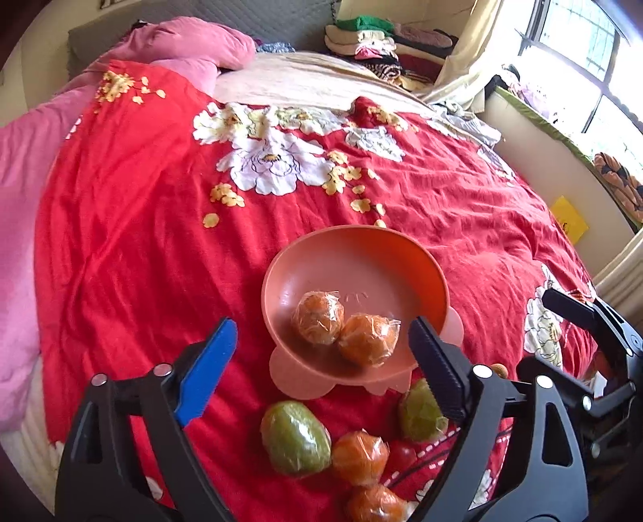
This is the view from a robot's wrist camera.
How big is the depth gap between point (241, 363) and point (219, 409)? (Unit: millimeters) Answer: 23 millimeters.
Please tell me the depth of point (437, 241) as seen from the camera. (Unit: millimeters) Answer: 264 millimeters.
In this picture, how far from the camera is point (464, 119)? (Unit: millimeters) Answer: 1242 millimeters.
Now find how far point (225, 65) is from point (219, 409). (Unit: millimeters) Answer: 986 millimeters.
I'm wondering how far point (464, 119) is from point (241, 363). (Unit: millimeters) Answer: 1769 millimeters.
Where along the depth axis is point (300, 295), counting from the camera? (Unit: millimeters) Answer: 195 millimeters.
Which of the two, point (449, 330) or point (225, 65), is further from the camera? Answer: Point (225, 65).
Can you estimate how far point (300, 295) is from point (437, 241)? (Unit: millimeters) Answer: 172 millimeters.
